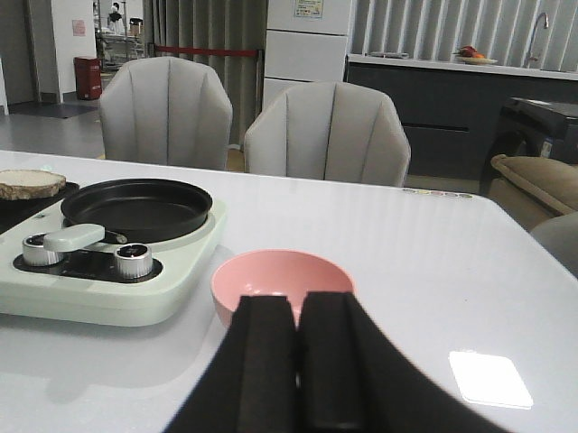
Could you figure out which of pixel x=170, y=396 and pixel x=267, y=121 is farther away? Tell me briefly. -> Of pixel x=170, y=396 and pixel x=267, y=121, the more remote from the camera is pixel x=267, y=121.
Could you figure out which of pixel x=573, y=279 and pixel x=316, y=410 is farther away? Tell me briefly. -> Of pixel x=573, y=279 and pixel x=316, y=410, the more remote from the camera is pixel x=573, y=279.
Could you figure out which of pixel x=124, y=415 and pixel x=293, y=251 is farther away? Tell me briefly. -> Of pixel x=124, y=415 and pixel x=293, y=251, the more remote from the camera is pixel x=293, y=251.
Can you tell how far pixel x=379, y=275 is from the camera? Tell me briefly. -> From the lens, pixel x=379, y=275 is about 55.7cm away.
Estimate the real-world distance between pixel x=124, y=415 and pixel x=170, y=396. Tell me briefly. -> As the crow flies, pixel x=124, y=415 to pixel x=170, y=396 is 3.5cm.
